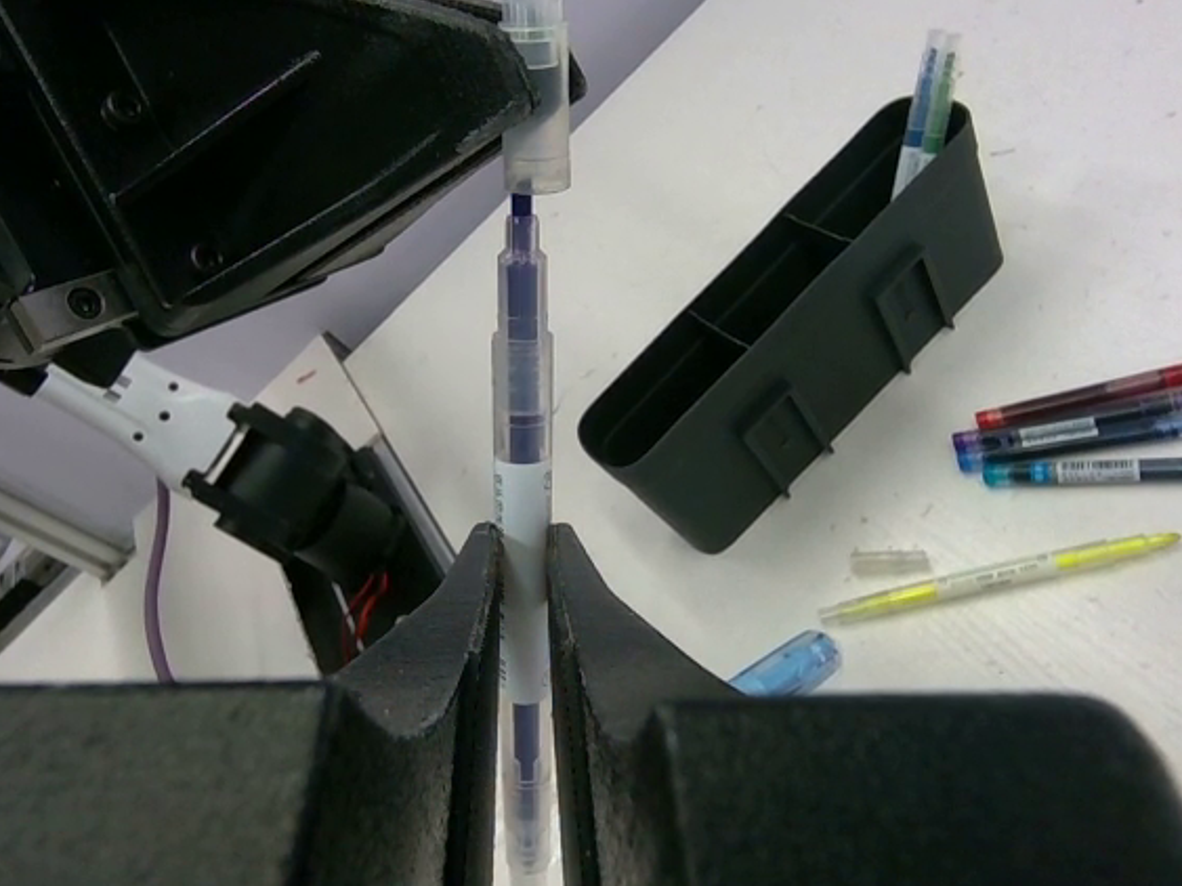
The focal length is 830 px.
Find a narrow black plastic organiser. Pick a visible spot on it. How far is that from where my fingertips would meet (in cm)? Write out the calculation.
Where the fingertips would meet: pixel (527, 524), depth: about 14.9 cm
Narrow black plastic organiser: pixel (828, 305), depth: about 38.5 cm
Forward = object depth - fingertip depth = 38.5 - 14.9 = 23.6 cm
Right of the fingertips: about 13.8 cm
Down from the fingertips: about -7.3 cm
Straight-line distance = sqrt(forward^2 + right^2 + down^2) = sqrt(23.6^2 + 13.8^2 + (-7.3)^2) = 28.3 cm
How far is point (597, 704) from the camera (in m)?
0.072
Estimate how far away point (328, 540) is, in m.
0.537
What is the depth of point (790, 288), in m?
0.432
